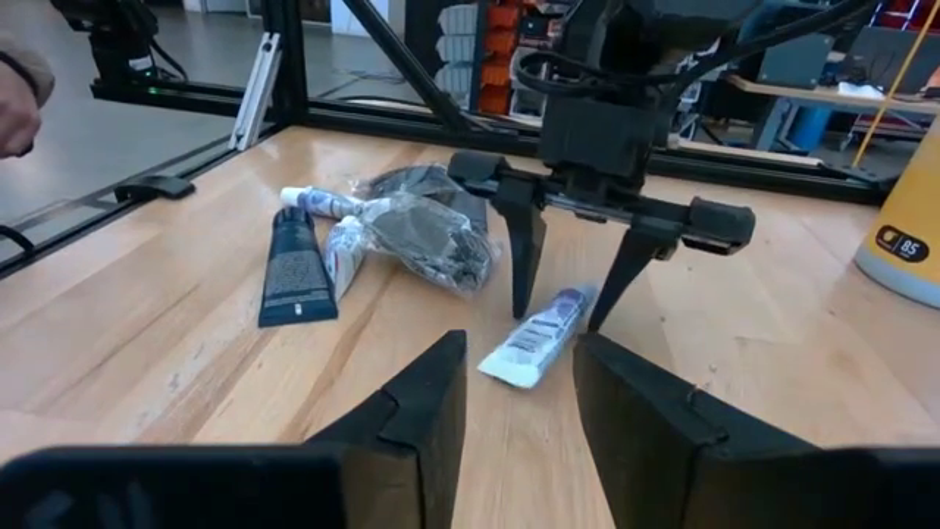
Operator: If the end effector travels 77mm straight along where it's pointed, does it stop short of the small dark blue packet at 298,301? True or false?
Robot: true
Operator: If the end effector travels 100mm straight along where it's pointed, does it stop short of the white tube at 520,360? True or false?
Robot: true
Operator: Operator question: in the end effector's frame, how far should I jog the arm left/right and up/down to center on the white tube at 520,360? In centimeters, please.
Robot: The in-plane displacement from the gripper axis to the white tube at 520,360 amounts to 1.4cm right and 8.3cm down.
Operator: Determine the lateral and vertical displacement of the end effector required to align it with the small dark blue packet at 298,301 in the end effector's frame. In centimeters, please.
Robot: It's 11.8cm left and 6.5cm down in the gripper's frame.
